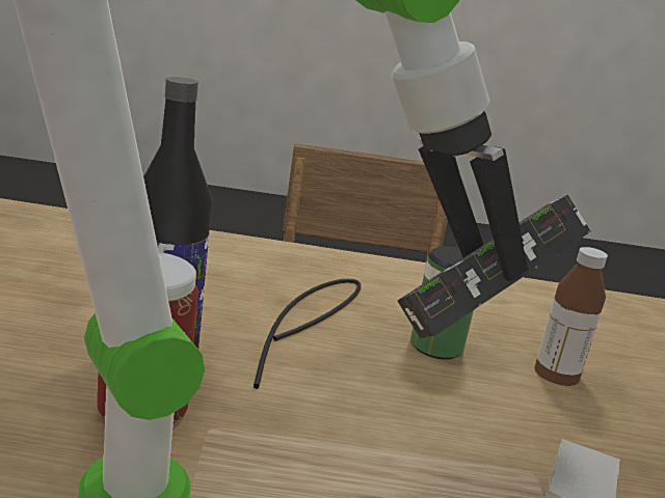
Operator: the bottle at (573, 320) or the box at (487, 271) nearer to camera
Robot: the box
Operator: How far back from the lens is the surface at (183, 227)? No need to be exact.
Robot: ~72 centimetres
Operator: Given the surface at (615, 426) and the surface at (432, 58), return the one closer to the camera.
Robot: the surface at (432, 58)
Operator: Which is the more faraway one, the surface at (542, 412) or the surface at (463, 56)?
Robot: the surface at (542, 412)
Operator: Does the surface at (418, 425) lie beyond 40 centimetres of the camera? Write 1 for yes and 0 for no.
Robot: 1
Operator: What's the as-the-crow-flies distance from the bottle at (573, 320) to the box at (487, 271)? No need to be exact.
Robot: ~22 centimetres
